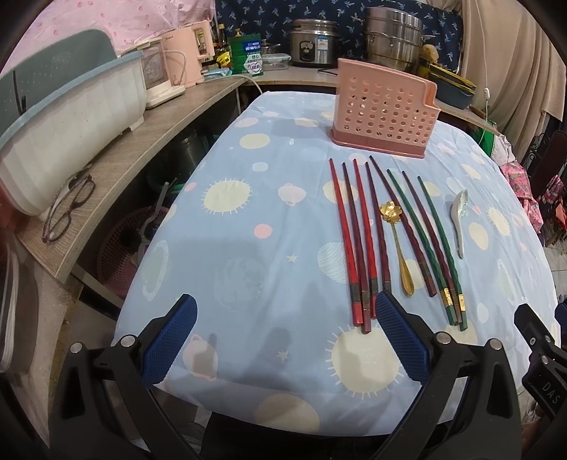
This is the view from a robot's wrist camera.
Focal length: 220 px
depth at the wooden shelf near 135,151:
11.3 inches
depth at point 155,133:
12.8 inches
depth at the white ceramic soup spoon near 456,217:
9.1 inches
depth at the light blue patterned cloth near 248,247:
8.7 inches
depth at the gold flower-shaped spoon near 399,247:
8.5 inches
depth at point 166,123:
14.1 inches
